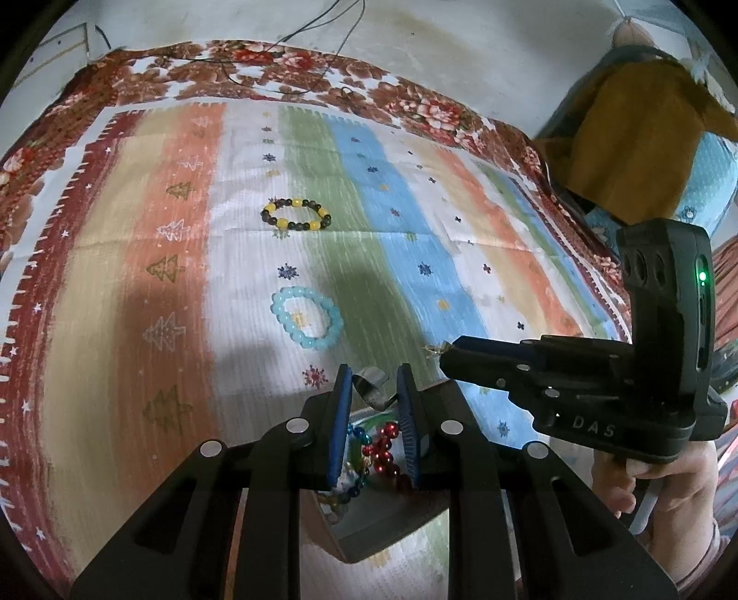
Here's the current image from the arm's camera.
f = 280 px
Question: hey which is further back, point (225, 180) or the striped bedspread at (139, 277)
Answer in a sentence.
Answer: For point (225, 180) versus the striped bedspread at (139, 277), the deeper object is point (225, 180).

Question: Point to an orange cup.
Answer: I can't see the orange cup here.

